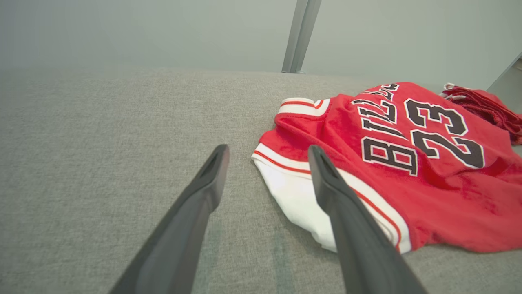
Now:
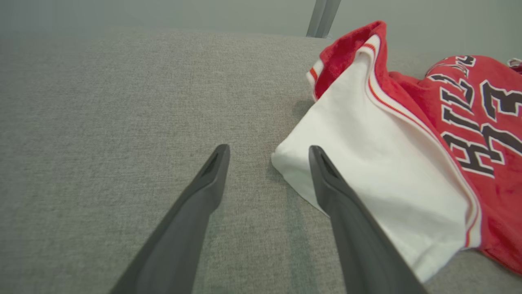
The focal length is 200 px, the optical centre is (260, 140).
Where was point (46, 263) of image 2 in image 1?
[52, 238]
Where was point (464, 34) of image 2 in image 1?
[419, 65]
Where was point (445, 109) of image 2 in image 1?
[364, 120]
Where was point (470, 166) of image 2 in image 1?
[388, 162]
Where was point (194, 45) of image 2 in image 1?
[179, 80]
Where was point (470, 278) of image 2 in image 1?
hidden
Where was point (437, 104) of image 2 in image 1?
[357, 117]
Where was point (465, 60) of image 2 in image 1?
[389, 87]
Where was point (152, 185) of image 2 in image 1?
[139, 183]
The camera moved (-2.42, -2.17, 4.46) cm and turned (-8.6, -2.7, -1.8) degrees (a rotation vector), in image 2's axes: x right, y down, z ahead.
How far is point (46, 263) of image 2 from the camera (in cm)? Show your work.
Same point in image 1: (52, 238)
Lens distortion: too large to triangulate
Estimated depth ≈ 9.4 cm
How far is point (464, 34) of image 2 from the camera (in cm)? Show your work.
Same point in image 1: (419, 65)
Lens distortion: too large to triangulate
Estimated depth ≈ 64.2 cm
